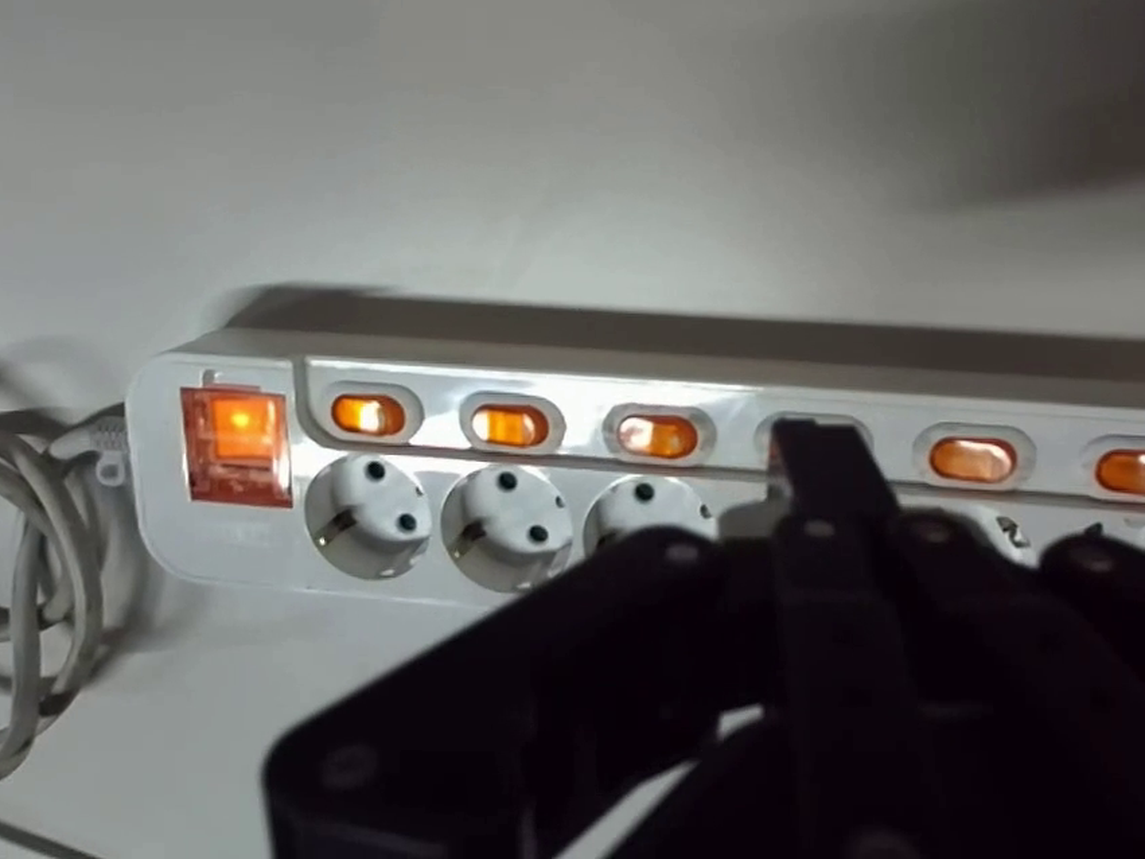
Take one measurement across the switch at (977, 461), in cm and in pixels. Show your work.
Physical size ≈ 2.2 cm
Endpoints: (929, 461), (1016, 461)
Size in the image = 1016 - 929 = 87 px
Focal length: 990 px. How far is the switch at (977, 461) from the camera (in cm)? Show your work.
Depth = focal length · physical size / size in the image = 990 · 2.2 / 87 = 25.0 cm
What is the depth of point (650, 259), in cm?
29.3
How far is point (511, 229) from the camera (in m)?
0.296
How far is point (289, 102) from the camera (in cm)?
29.7
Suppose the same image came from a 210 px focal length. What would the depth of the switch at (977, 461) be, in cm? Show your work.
Depth = focal length · physical size / size in the image = 210 · 2.2 / 87 = 5.3 cm
